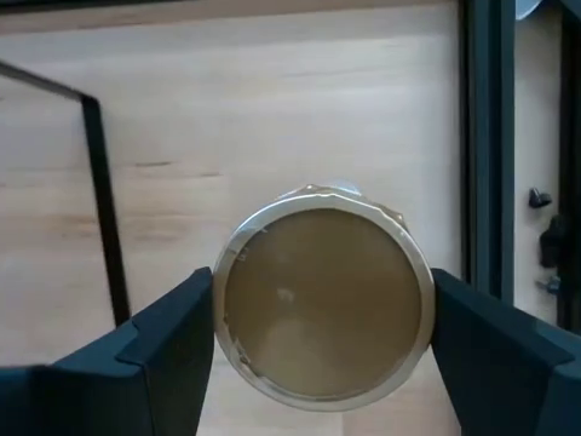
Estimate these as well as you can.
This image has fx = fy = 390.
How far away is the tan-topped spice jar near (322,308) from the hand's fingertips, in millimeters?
The straight-line distance between the gripper tips and the tan-topped spice jar near (322,308) is 14mm.
